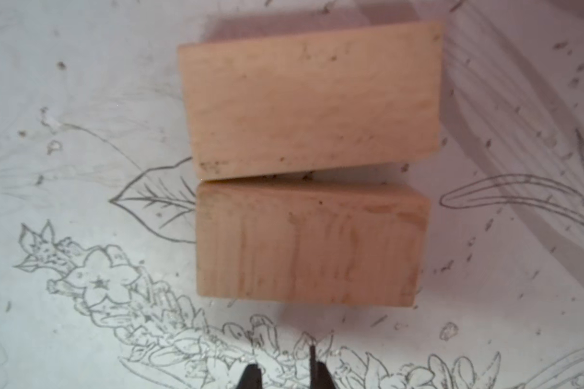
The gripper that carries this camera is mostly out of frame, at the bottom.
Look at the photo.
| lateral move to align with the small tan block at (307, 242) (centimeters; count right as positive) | 0.5 |
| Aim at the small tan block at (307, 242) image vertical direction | up |
